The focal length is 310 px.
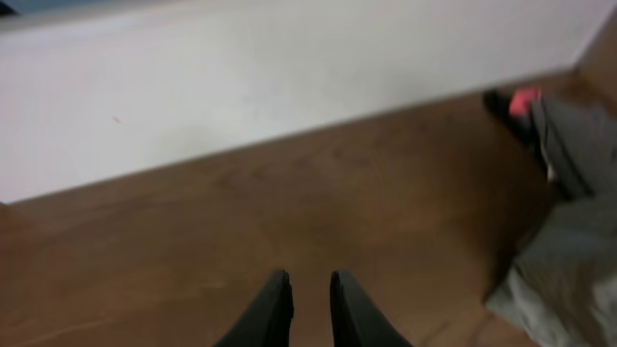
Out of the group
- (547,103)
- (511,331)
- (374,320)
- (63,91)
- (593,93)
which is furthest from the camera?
(593,93)

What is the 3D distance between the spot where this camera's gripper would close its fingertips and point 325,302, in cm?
53.1

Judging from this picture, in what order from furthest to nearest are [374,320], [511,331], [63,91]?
[63,91]
[511,331]
[374,320]

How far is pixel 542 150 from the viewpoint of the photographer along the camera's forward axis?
0.731 meters

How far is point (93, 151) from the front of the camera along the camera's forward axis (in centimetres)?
71.3

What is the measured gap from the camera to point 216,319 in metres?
0.576

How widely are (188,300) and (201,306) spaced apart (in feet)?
0.099

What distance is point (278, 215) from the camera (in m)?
0.701

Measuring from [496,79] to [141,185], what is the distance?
1.016 meters

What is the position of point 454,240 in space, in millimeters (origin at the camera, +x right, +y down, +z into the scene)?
(296, 137, 643)

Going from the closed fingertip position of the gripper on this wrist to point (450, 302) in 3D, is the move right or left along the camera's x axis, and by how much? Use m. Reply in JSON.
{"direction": "right", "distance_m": 0.258}

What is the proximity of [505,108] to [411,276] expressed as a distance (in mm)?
534

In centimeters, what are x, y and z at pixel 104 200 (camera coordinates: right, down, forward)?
(-50.0, 6.6, 75.2)

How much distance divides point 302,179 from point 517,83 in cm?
71.1

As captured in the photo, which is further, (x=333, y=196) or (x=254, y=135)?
(x=254, y=135)

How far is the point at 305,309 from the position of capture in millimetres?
578

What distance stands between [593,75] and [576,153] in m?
0.405

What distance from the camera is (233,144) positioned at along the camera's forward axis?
816mm

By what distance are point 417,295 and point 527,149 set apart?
483 millimetres

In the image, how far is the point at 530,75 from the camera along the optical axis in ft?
3.056

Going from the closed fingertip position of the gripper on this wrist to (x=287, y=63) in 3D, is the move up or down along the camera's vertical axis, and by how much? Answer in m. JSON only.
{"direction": "up", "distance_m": 0.273}

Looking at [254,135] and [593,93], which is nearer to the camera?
[254,135]

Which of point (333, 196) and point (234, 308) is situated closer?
point (234, 308)

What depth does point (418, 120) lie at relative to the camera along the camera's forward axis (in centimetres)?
85.4

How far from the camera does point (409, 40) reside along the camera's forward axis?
0.715 m

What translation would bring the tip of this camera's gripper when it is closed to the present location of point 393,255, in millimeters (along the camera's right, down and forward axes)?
(168, 132, 535)

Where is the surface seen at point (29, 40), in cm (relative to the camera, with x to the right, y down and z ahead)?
(-46.7, -22.0, 51.4)
